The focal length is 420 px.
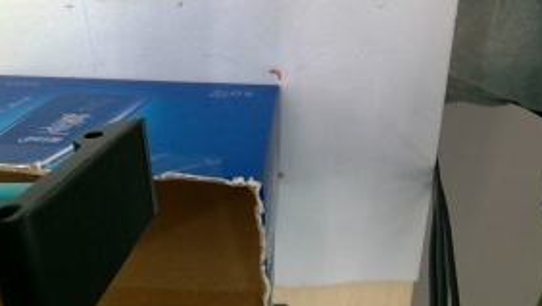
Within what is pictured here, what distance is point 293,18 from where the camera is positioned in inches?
12.98

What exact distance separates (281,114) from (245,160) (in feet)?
0.486

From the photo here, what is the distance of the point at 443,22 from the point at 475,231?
0.998m

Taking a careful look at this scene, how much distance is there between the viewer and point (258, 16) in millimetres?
331

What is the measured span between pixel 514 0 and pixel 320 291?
1.173 feet

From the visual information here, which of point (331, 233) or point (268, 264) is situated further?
point (331, 233)

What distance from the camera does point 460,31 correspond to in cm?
39.0

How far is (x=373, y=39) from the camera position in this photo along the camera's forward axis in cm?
33.1

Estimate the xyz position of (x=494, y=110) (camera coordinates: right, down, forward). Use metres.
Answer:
(0.559, -0.104, 0.984)

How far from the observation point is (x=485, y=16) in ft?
1.256

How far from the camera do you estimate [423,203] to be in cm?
39.4

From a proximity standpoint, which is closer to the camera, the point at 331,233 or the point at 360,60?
the point at 360,60

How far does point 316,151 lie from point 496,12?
8.86 inches

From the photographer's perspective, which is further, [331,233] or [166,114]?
[331,233]

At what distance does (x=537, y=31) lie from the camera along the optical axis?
37.5cm

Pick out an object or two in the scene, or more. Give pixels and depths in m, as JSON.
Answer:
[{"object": "blue box", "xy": [206, 131], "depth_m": 0.260}]

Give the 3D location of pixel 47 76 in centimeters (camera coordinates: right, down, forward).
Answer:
(-18.8, -6.6, 36.7)

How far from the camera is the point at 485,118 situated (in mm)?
996
